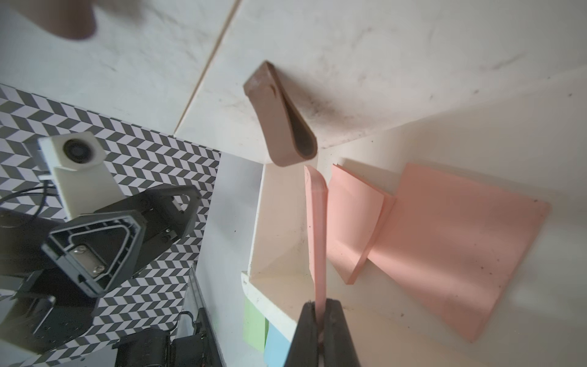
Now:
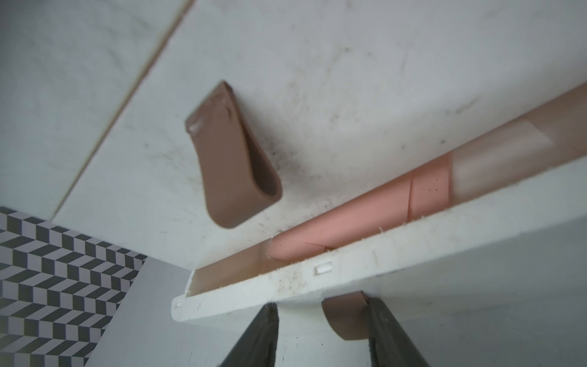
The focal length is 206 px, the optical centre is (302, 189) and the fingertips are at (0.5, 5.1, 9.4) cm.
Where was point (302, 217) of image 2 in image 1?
[340, 141]
